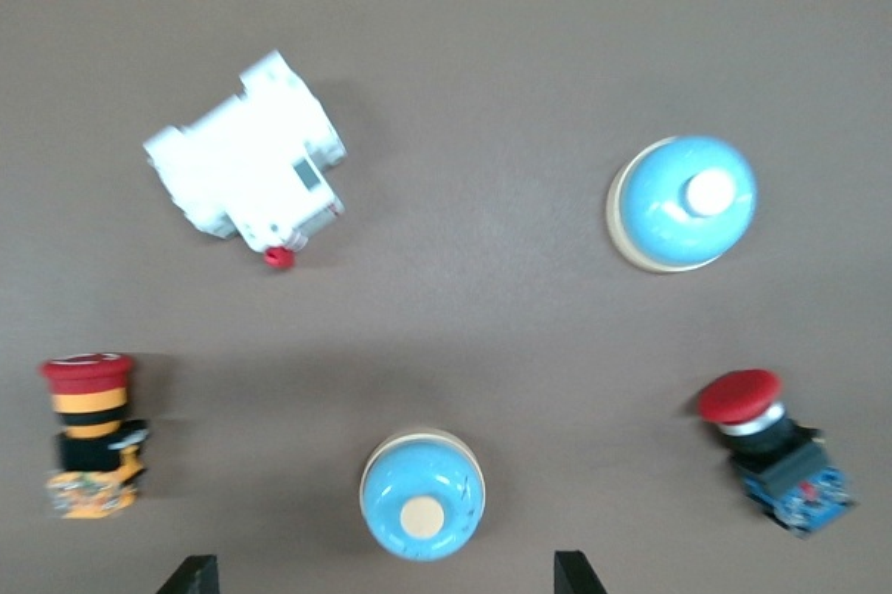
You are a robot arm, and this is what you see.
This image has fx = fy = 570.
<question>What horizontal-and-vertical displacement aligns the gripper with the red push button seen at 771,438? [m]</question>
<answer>right: 0.176; up: 0.009</answer>
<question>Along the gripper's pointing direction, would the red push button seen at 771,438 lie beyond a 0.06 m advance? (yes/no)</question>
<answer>Yes</answer>
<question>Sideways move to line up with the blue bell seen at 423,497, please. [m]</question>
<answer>right: 0.012</answer>
